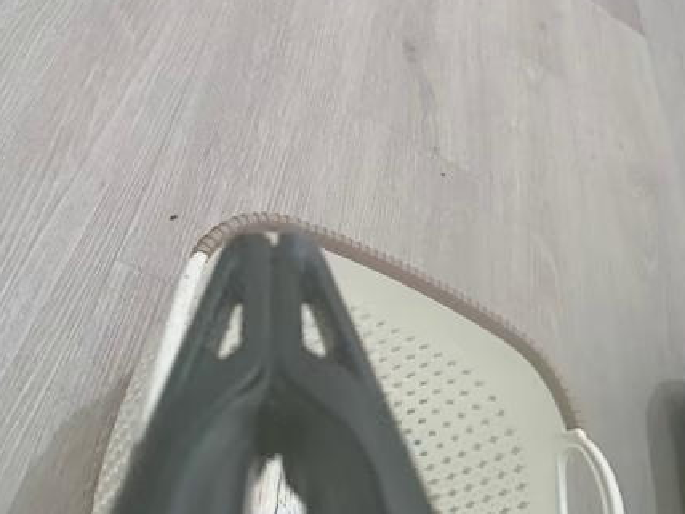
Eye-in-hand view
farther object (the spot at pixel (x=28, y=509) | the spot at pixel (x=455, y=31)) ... The spot at pixel (x=455, y=31).
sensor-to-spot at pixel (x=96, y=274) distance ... 60.0 cm.
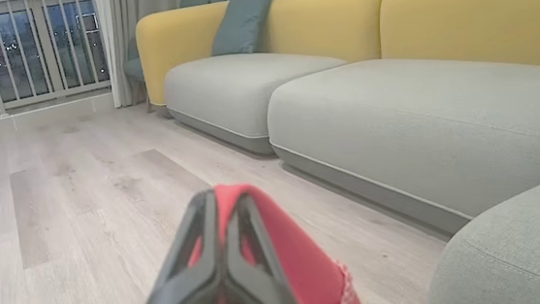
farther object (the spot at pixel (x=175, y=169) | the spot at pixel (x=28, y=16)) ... The spot at pixel (x=28, y=16).
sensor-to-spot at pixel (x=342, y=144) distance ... 159.3 cm.
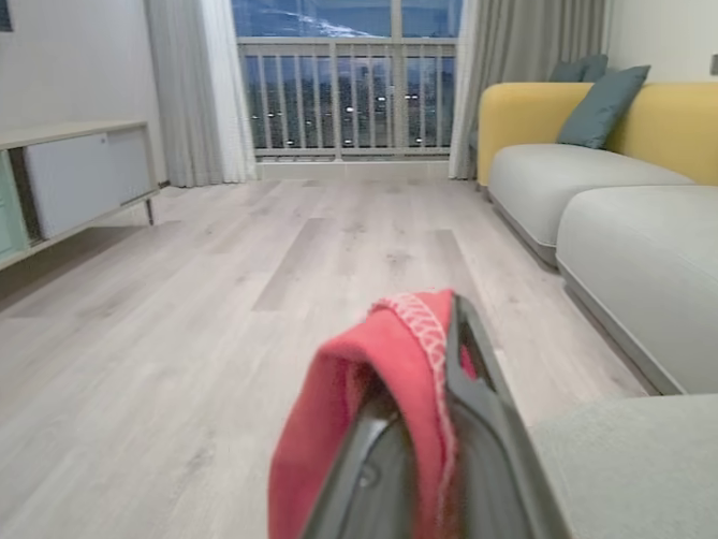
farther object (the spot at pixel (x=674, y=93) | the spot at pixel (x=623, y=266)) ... The spot at pixel (x=674, y=93).
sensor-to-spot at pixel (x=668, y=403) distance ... 52.9 cm.
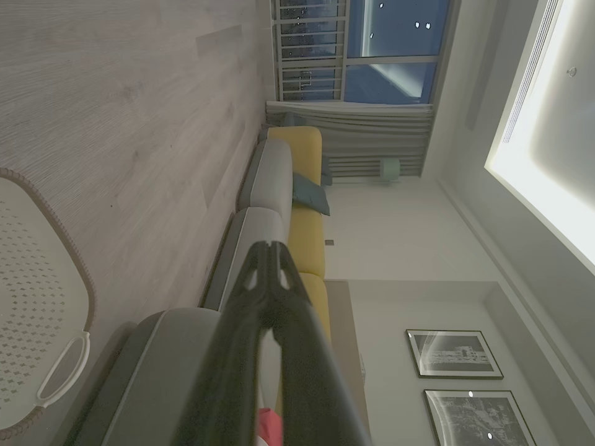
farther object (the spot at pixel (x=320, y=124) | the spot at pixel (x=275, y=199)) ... The spot at pixel (x=320, y=124).
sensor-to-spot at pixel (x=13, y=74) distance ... 47.5 cm.
